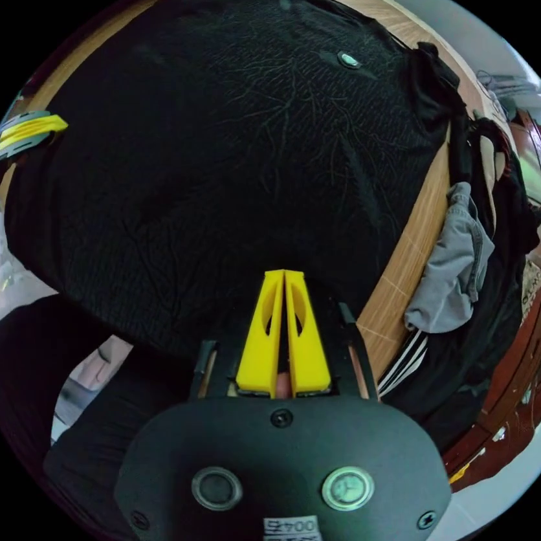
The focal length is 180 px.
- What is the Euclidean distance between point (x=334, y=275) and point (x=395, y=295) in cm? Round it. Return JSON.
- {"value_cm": 11}
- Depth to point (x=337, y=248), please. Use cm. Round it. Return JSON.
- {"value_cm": 18}
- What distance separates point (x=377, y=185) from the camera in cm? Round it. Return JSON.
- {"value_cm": 17}
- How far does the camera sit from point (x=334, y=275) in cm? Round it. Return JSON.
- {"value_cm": 18}
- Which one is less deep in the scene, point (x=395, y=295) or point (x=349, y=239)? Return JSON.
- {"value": "point (x=349, y=239)"}
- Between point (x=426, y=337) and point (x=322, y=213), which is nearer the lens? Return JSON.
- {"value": "point (x=322, y=213)"}
